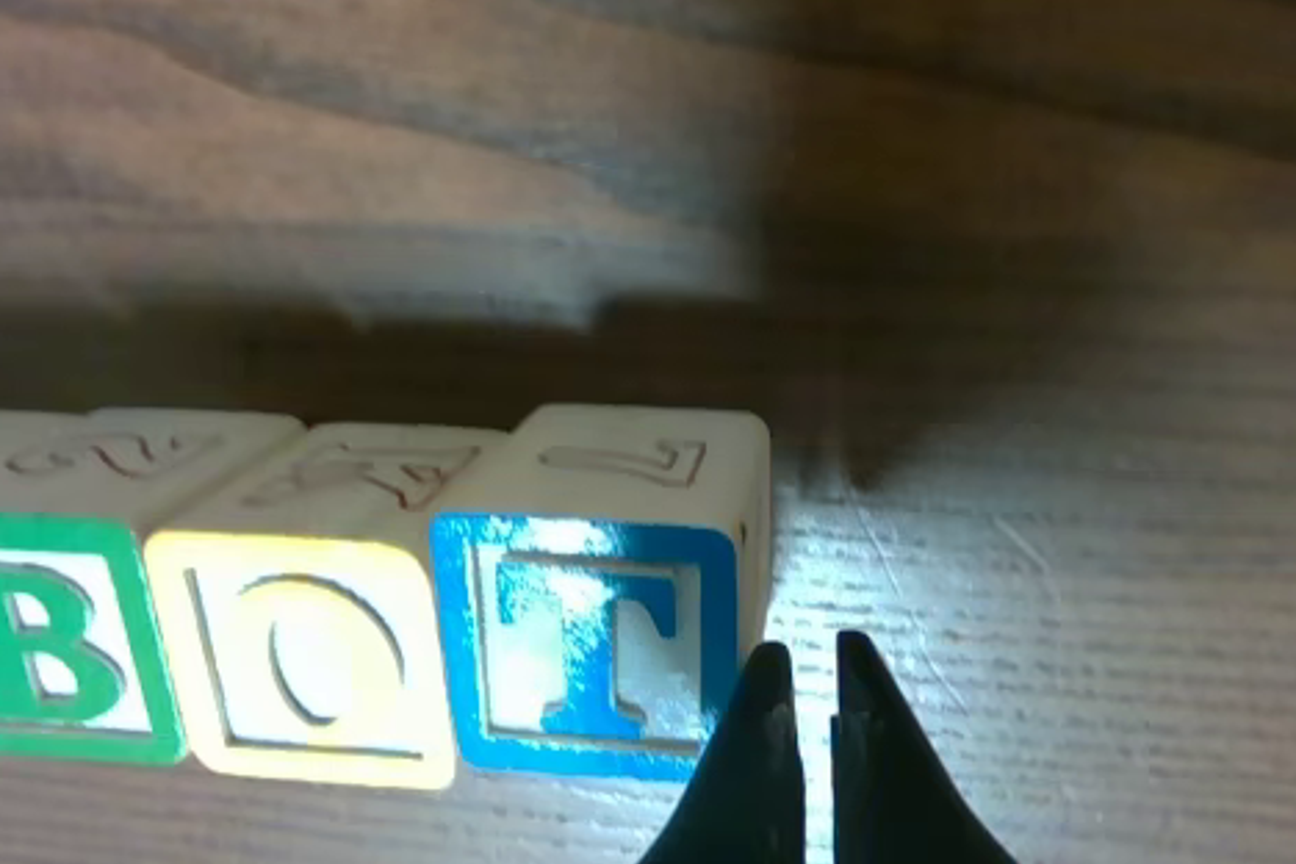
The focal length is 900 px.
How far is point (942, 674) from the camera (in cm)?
12.1
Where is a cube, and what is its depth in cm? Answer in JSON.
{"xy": [602, 533], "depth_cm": 8.4}
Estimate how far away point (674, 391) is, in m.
0.11
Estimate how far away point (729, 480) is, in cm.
9.3
